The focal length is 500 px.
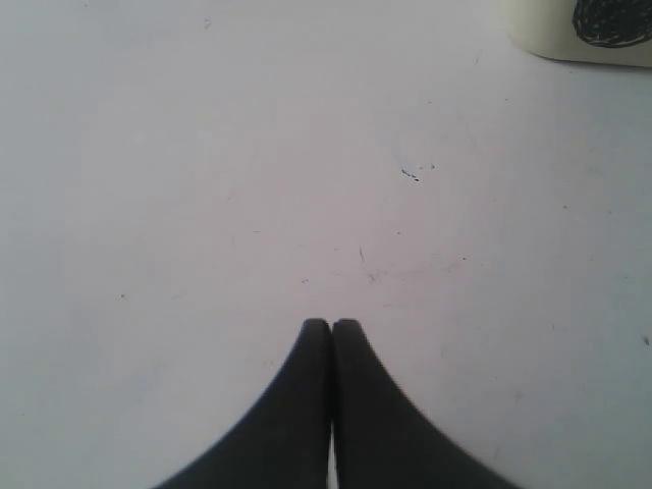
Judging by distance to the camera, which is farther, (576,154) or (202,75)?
(202,75)

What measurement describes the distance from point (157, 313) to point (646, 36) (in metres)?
0.366

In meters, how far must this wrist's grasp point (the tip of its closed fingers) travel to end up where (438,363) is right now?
0.124

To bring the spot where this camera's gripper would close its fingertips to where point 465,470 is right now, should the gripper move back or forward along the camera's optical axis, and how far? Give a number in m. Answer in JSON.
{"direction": "back", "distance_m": 0.057}

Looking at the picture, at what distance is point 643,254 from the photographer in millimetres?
266

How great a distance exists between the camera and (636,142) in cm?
32.5

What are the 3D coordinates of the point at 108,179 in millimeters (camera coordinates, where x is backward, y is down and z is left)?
(-322, -27, 137)

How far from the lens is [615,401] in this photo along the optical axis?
21.5cm

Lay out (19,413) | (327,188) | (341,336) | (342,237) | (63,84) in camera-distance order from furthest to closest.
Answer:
(63,84) > (327,188) > (342,237) > (19,413) > (341,336)

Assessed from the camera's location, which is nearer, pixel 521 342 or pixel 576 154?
pixel 521 342

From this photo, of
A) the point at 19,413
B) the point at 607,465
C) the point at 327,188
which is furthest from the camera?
the point at 327,188

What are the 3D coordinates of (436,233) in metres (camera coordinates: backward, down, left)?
(-0.279, 0.007, -0.063)

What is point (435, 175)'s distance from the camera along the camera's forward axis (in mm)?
311

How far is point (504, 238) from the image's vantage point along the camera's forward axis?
27.6 centimetres

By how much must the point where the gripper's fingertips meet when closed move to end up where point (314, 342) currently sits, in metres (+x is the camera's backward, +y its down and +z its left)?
(0.019, -0.008, 0.004)

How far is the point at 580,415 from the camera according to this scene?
0.694 ft

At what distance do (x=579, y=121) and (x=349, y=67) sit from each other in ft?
0.558

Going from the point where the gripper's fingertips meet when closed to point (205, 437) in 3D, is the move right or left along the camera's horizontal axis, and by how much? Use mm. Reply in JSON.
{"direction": "left", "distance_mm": 51}

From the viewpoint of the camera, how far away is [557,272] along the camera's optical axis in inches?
10.22

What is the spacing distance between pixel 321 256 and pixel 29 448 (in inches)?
6.16

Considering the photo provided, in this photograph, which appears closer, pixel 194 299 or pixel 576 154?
pixel 194 299

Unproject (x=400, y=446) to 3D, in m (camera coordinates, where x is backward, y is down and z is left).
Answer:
(-0.068, 0.030, -0.010)

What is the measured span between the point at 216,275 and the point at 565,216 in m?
0.197

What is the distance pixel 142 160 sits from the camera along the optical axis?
0.333 metres

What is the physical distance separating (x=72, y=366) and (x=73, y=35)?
13.28 inches

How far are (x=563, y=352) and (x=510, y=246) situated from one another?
63 mm

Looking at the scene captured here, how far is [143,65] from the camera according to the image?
0.415 m
